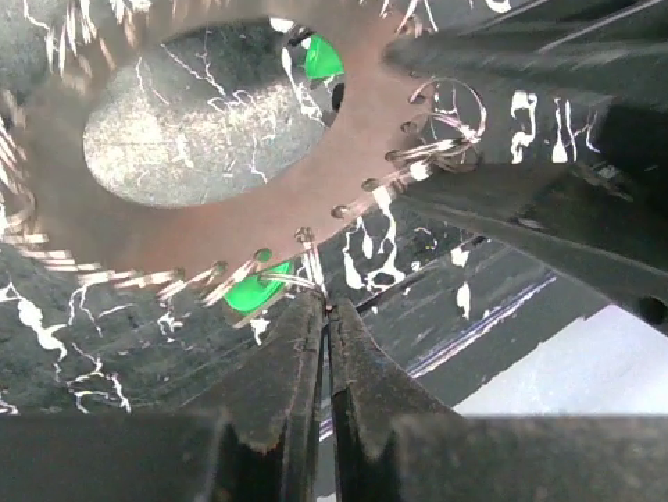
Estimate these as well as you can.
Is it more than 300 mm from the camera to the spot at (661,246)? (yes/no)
no
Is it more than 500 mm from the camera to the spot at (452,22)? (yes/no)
no
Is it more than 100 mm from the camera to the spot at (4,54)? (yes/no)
yes
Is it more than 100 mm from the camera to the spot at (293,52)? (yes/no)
yes
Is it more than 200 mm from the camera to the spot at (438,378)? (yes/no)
yes
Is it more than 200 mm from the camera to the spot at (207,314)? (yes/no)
yes
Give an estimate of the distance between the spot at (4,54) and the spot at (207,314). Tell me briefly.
Around 155 mm.
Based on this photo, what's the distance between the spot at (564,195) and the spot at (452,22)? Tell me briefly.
It comes to 194 mm.
